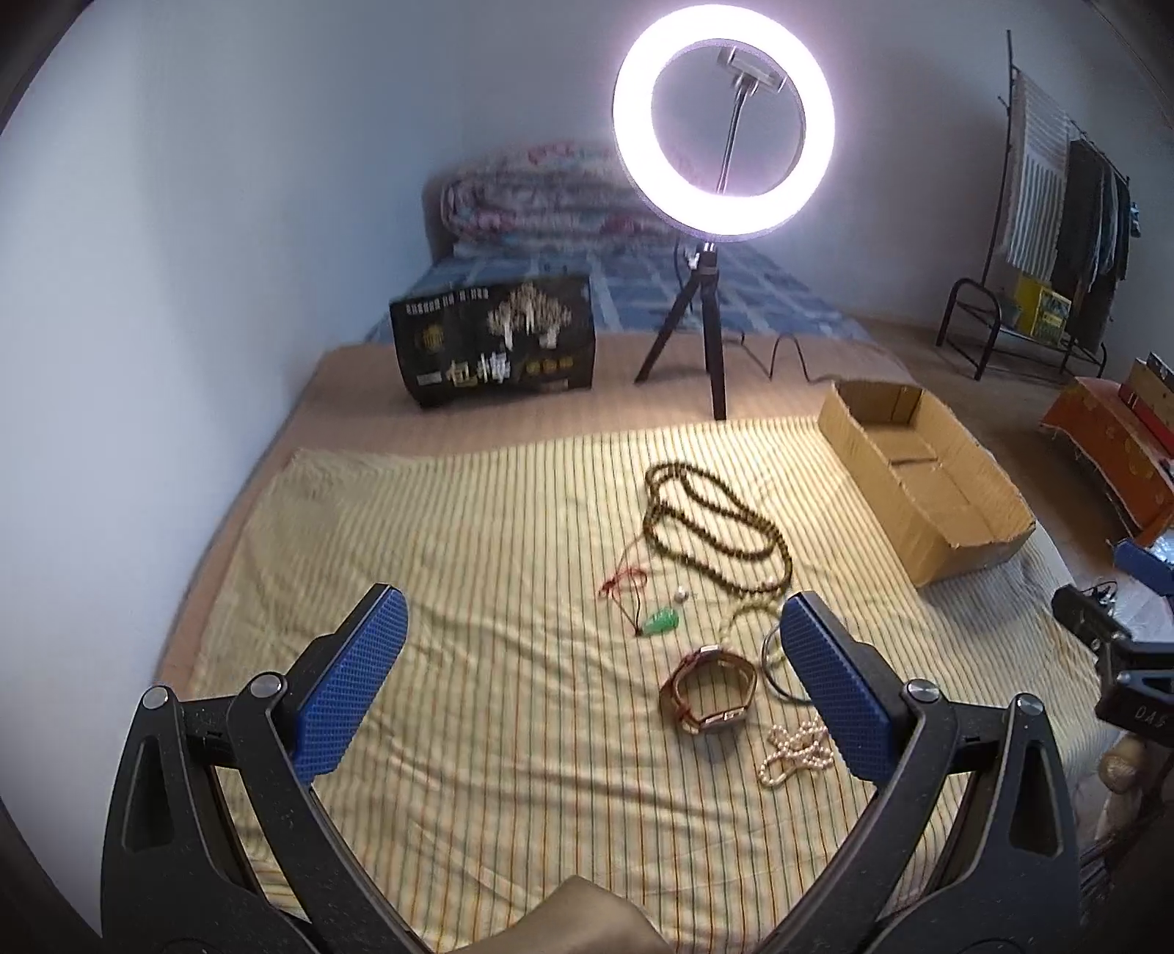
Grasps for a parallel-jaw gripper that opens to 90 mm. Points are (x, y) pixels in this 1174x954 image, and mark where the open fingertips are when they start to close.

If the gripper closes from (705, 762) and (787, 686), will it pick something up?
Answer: No

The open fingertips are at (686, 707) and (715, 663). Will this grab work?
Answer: No

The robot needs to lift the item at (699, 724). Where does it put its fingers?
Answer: [[663, 662], [758, 718]]

